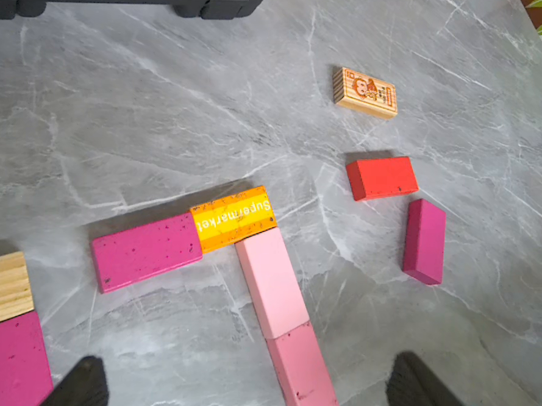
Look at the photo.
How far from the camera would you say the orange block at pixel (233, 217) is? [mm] 269 millimetres
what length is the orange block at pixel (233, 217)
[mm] 54 millimetres
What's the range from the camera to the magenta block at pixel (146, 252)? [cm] 23.7 centimetres
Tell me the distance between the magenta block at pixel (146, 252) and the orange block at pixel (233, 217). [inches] 2.4 inches
